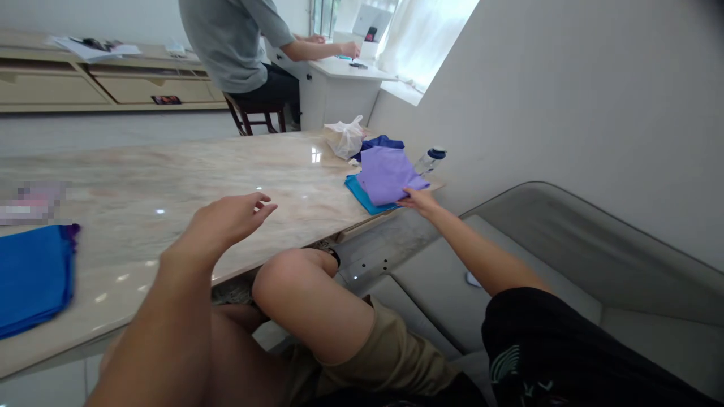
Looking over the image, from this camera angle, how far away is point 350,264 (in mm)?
926

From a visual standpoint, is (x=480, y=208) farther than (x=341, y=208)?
Yes

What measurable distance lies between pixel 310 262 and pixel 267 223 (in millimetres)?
270

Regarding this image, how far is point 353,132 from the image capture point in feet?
2.422

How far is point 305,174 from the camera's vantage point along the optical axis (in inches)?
27.67

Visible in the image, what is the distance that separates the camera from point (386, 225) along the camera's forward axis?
119.9cm

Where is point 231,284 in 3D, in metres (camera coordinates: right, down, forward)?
(-0.432, 0.362, 0.598)

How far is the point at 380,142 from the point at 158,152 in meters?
0.867

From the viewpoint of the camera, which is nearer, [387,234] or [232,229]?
[232,229]

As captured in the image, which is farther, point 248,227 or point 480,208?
point 480,208

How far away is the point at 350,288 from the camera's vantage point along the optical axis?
80.3 cm

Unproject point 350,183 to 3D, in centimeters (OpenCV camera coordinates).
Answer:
(-3.2, -10.5, 68.7)

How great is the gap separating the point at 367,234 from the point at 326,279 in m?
0.810

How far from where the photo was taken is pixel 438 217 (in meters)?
0.416

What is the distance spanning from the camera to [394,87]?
1124 mm

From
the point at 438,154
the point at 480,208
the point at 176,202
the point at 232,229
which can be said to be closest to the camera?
the point at 232,229

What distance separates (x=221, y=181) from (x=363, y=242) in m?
0.808

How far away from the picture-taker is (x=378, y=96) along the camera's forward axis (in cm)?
111.7

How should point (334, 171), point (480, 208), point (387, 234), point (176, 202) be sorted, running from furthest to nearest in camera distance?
point (387, 234), point (480, 208), point (334, 171), point (176, 202)

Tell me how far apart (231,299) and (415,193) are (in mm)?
761

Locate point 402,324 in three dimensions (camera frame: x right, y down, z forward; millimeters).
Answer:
(93, 340, 373)

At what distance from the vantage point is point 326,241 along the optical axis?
804mm

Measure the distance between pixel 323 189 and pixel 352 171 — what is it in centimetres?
19.4
